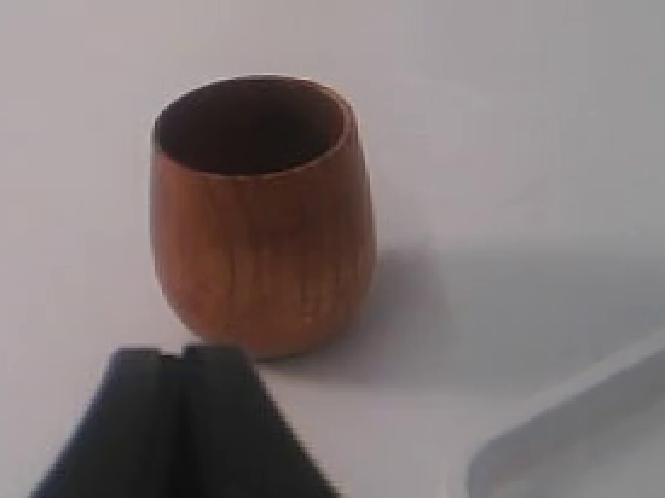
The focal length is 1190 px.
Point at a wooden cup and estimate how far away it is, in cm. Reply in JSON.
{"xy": [262, 197], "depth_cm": 35.8}
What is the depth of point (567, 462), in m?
0.343
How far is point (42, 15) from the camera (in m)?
0.665
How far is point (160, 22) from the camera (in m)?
0.637
